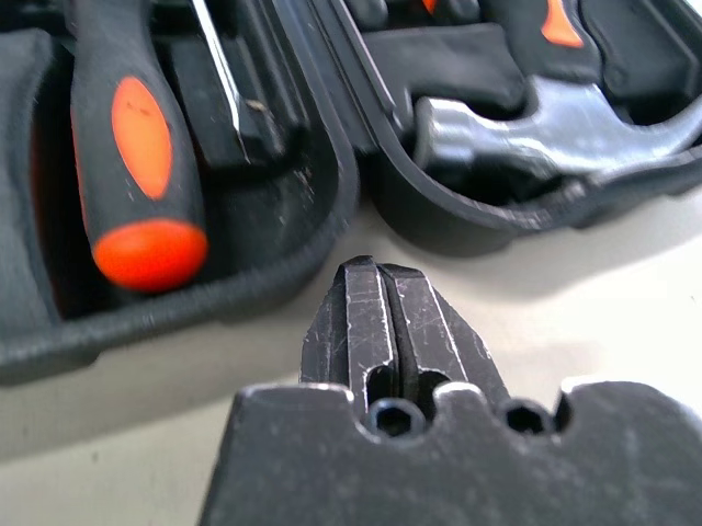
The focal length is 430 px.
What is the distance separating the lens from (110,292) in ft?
0.29

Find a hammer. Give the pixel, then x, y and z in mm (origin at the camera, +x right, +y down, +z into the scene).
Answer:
(547,132), at (52, -33, 110)

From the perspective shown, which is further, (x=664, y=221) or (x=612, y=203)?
(x=664, y=221)

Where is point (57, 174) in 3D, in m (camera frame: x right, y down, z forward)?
(-0.061, -0.018, 0.092)

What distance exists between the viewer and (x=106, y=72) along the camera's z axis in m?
0.09

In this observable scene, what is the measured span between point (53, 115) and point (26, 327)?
0.05m

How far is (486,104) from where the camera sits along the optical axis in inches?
4.58

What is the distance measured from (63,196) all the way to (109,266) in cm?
2.2

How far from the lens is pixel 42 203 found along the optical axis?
86 mm

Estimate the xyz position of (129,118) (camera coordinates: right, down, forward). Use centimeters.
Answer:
(-4.5, -3.0, 9.0)

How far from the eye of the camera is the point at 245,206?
11.0cm

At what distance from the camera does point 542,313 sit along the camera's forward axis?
0.387 ft

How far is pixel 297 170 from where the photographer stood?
0.352 feet

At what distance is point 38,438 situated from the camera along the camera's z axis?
90 millimetres

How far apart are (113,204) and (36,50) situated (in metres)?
0.05

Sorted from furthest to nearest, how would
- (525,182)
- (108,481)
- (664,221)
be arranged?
(664,221) > (525,182) > (108,481)

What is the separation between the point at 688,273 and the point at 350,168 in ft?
0.38

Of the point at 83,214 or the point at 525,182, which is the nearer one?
the point at 83,214
